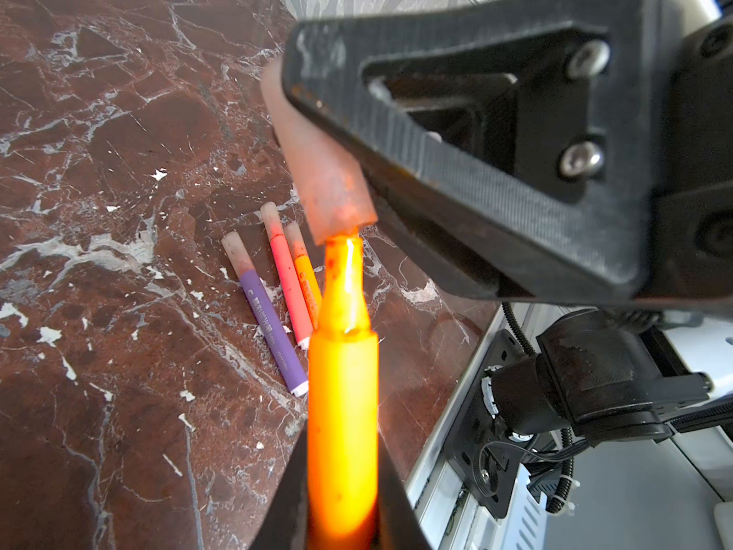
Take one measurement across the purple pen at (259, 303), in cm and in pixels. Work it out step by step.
Actual size ≈ 13.4 cm
Endpoints: (227, 234), (303, 394)
Size in pixels = √((303 - 227)² + (394 - 234)²) = 177 px
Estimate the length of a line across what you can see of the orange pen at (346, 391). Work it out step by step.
Actual size ≈ 1.4 cm
Endpoints: (311, 391), (377, 391)
Size in pixels = 377 - 311 = 66 px
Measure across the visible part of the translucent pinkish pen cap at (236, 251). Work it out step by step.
Actual size ≈ 3.4 cm
Endpoints: (227, 233), (246, 271)
Size in pixels = √((246 - 227)² + (271 - 233)²) = 42 px
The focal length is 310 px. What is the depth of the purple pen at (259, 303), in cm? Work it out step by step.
Depth = focal length × actual size / size in pixels = 310 × 13.4 / 177 = 23.5 cm
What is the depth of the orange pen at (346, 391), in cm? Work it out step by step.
Depth = focal length × actual size / size in pixels = 310 × 1.4 / 66 = 6.6 cm
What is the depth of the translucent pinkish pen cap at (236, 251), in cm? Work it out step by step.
Depth = focal length × actual size / size in pixels = 310 × 3.4 / 42 = 25.1 cm
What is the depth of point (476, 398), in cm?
30.8
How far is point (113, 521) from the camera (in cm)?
15.3
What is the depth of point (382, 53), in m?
0.061
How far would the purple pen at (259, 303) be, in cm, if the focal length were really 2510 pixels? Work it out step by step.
Depth = focal length × actual size / size in pixels = 2510 × 13.4 / 177 = 190.0 cm
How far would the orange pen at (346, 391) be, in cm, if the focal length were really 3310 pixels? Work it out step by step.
Depth = focal length × actual size / size in pixels = 3310 × 1.4 / 66 = 70.2 cm
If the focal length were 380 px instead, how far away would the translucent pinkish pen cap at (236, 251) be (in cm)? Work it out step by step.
Depth = focal length × actual size / size in pixels = 380 × 3.4 / 42 = 30.8 cm
